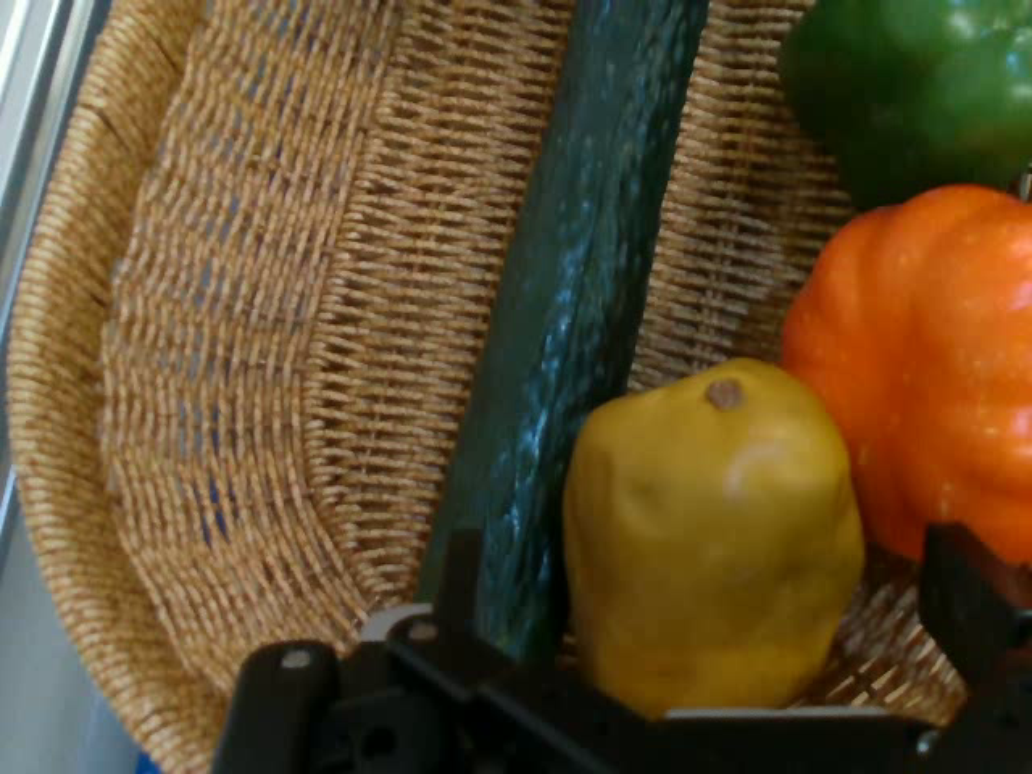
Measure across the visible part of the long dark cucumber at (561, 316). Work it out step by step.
Actual span ≈ 3.6 cm
Edges: (497, 300), (636, 335)
Span in the image = √((636 − 497)² + (335 − 300)²) = 143 px
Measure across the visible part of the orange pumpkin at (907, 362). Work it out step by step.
Actual span ≈ 7.6 cm
Edges: (907, 203), (907, 555)
Span in the image = 555 − 203 = 352 px
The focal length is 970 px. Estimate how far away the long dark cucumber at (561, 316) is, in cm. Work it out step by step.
Distance from the camera = focal length × actual span / span in the image = 970 × 3.6 / 143 = 24.4 cm
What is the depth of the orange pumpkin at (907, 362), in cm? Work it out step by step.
Distance from the camera = focal length × actual span / span in the image = 970 × 7.6 / 352 = 20.9 cm
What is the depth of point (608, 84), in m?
0.243
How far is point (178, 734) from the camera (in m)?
0.196
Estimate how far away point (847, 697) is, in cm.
23.6
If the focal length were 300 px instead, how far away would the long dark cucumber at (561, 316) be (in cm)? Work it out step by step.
Distance from the camera = focal length × actual span / span in the image = 300 × 3.6 / 143 = 7.6 cm
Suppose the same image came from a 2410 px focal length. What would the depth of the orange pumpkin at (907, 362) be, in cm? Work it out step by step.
Distance from the camera = focal length × actual span / span in the image = 2410 × 7.6 / 352 = 52.0 cm
